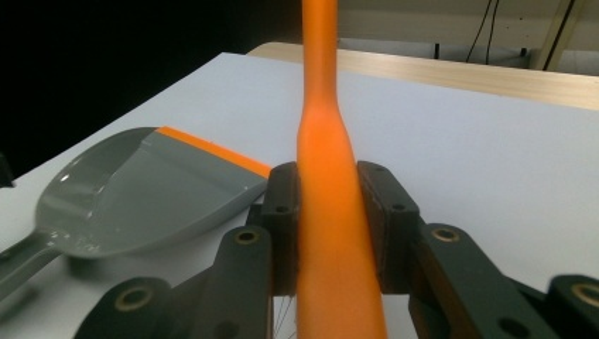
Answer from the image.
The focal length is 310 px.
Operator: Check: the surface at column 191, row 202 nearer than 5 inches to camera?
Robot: no
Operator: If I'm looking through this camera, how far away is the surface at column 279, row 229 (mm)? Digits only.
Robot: 77
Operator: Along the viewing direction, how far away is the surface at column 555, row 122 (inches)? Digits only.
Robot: 10.0
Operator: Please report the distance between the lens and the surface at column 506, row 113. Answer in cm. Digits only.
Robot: 27.2
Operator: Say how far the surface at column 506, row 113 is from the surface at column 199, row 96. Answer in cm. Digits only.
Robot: 34.1
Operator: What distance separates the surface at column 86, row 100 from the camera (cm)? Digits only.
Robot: 73.6
